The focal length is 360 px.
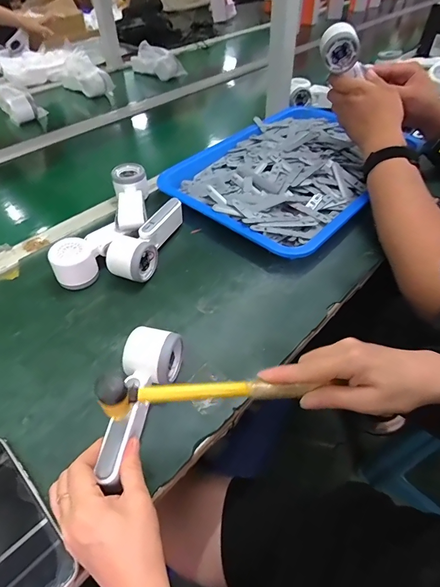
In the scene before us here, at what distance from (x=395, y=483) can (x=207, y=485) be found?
0.645 meters

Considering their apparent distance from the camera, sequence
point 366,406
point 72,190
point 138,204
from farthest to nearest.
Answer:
point 72,190 > point 138,204 > point 366,406

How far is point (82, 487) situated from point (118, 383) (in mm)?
93

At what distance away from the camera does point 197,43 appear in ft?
4.764

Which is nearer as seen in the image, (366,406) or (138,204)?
(366,406)

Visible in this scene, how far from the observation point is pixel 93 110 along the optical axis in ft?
3.555

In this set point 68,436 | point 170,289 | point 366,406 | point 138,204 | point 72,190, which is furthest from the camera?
point 72,190

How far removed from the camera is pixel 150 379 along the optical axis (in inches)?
15.47

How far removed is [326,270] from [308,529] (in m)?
0.340

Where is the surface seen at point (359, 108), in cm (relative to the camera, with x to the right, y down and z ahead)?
(22.9, -30.3, 59.8)

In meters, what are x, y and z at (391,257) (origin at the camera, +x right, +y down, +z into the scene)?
(0.262, -0.054, 0.556)

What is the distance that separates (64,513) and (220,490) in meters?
0.266

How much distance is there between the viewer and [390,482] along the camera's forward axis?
921mm

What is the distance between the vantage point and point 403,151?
559 mm

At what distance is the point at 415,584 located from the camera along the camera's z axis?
1.199 feet

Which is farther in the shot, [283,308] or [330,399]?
[283,308]

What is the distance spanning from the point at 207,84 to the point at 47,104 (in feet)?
1.713

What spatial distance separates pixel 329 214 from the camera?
23.74 inches

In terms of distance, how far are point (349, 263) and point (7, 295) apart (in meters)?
0.501

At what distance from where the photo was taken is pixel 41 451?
0.378 metres

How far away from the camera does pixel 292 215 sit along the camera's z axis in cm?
58.9

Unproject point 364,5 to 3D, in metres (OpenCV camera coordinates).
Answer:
(0.811, -1.616, 2.042)
